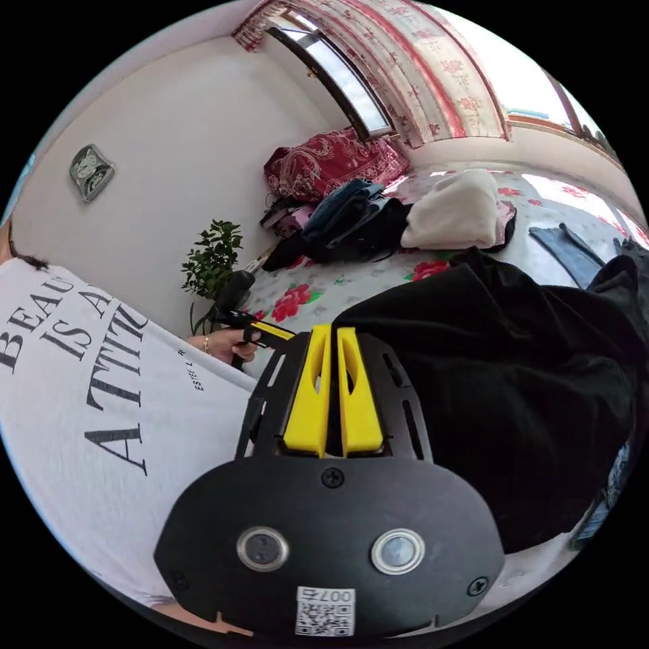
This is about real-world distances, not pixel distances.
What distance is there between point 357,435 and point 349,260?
716mm

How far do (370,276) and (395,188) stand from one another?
1.002m

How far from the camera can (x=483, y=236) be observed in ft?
1.067

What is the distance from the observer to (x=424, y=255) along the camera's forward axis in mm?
509

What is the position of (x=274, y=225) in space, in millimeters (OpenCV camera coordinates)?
(-354, -733, 1162)

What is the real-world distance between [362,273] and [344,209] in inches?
8.90

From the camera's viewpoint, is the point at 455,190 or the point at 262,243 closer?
the point at 455,190

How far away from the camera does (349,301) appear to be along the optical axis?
0.556 metres

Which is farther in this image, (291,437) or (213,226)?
(213,226)

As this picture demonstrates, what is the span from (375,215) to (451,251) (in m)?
0.267

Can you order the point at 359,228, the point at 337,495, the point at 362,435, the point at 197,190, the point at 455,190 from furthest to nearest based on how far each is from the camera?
the point at 197,190, the point at 359,228, the point at 455,190, the point at 362,435, the point at 337,495

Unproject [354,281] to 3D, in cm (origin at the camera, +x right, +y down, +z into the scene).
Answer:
(9.2, -16.6, 60.4)

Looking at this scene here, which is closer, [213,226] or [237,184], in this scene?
[213,226]

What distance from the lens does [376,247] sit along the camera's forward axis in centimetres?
59.4

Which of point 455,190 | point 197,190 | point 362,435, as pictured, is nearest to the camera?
point 362,435

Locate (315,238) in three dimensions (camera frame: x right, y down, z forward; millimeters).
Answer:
(-42, -357, 671)

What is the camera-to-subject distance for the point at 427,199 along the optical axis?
453 mm

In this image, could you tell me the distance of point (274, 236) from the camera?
127.1 cm

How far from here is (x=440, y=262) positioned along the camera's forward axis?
1.512ft

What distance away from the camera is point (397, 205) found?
534 mm

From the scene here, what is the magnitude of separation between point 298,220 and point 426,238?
80.3cm

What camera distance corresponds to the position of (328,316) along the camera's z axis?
565 millimetres
